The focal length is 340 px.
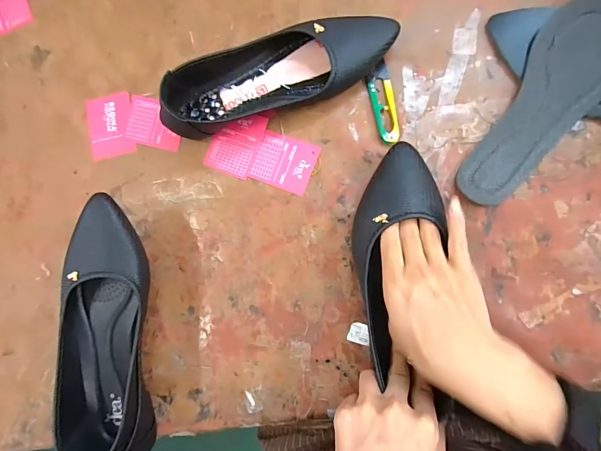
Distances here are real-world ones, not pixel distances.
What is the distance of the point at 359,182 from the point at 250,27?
21.9 cm

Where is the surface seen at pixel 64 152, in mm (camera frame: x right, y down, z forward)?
(-285, -88, 399)

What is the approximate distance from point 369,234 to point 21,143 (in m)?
0.43

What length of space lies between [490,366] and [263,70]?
1.128ft

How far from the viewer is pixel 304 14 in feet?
1.27

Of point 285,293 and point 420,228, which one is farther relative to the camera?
point 285,293

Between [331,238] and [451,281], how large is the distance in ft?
0.41

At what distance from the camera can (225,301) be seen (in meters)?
0.37

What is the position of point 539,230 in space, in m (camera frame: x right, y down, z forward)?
(0.229, 0.005, 0.345)

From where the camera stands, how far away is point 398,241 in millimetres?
316

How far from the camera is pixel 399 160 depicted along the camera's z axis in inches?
13.12

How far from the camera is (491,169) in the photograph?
0.34 m

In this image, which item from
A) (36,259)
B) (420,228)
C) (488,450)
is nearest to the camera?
(420,228)

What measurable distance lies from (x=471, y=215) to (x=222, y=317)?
0.913 feet

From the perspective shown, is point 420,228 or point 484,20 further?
point 484,20

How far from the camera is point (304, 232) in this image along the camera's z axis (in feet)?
1.21

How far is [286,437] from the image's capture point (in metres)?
0.42

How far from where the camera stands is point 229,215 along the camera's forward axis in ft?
1.23

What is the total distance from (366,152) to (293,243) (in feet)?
0.40

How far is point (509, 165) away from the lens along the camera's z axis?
1.128 feet

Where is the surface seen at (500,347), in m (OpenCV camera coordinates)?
(0.142, 0.087, 0.254)

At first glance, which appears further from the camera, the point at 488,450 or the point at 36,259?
the point at 36,259

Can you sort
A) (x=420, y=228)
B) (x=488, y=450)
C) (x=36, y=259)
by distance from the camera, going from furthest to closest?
(x=36, y=259) → (x=488, y=450) → (x=420, y=228)
